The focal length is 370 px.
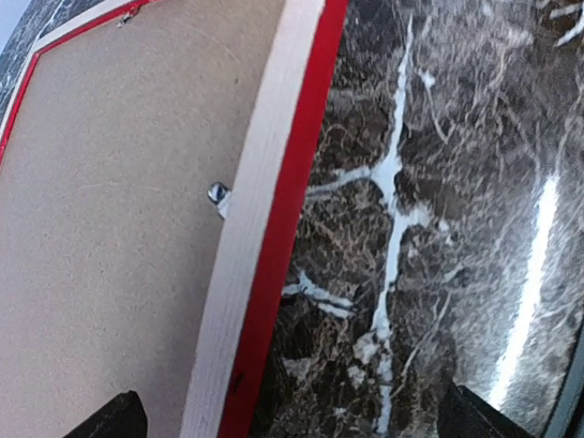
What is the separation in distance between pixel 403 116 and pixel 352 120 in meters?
0.03

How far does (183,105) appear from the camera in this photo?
16.1 cm

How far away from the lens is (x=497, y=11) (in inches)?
6.66

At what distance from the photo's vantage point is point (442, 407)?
93 millimetres

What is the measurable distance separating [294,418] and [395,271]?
87 mm

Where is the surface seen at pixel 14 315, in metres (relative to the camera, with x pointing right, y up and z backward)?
(-0.194, -0.067, -0.200)

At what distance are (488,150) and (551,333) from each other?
0.09 metres

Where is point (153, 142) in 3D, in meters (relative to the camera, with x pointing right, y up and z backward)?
(-0.066, 0.037, -0.165)

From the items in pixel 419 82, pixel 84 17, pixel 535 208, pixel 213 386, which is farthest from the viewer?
pixel 84 17

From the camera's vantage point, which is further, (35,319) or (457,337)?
(35,319)

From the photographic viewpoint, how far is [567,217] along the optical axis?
138 millimetres

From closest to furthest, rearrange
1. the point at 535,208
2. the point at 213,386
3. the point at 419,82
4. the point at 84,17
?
the point at 213,386, the point at 535,208, the point at 419,82, the point at 84,17

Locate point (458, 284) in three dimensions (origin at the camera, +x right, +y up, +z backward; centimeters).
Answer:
(7.4, -2.9, -15.2)

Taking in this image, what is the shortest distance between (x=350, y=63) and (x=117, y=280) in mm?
169

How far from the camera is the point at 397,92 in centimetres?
18.1

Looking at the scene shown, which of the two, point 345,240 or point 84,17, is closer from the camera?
point 345,240

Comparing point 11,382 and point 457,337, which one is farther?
point 11,382

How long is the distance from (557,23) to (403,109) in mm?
117

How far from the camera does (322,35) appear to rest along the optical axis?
125 millimetres

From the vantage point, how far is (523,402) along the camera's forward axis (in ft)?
0.42

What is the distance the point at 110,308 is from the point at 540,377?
20.4 centimetres

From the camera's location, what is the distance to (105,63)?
196 mm

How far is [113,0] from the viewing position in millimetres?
206
